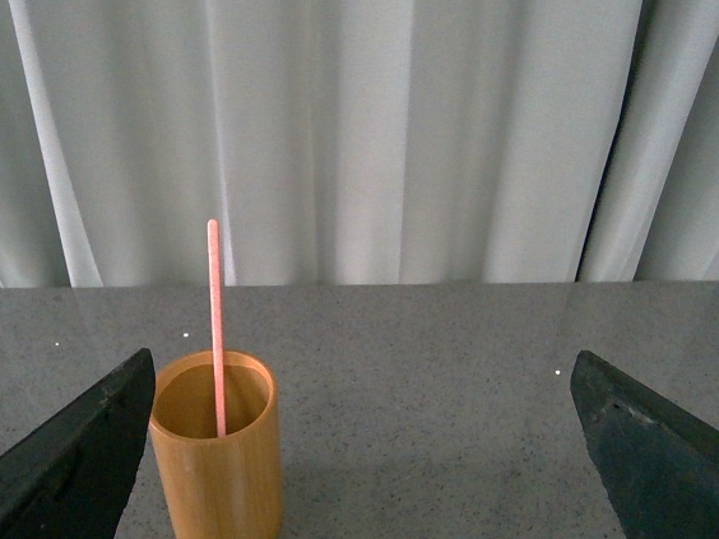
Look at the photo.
Is the holder at (x=218, y=458) inside 40 centimetres of the manipulator's finger tips? Yes
